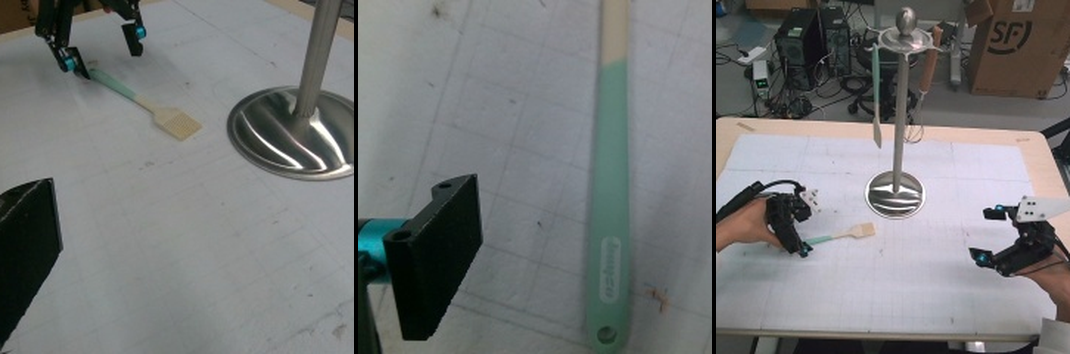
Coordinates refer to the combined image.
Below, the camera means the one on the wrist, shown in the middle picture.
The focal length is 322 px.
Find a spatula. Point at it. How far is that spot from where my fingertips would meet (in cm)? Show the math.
Where the fingertips would meet: pixel (596, 197), depth ≈ 11.4 cm
Spatula: pixel (610, 205), depth ≈ 11.9 cm
Forward = object depth − fingertip depth = 11.9 − 11.4 = 0.5 cm
Right of the fingertips ≈ 0.6 cm
Down from the fingertips ≈ 0.3 cm
Distance = √(forward² + right² + down²) = √(0.5² + 0.6² + 0.3²) = 0.8 cm
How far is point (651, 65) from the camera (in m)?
0.120
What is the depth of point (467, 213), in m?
0.089
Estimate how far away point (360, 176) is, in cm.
12.2
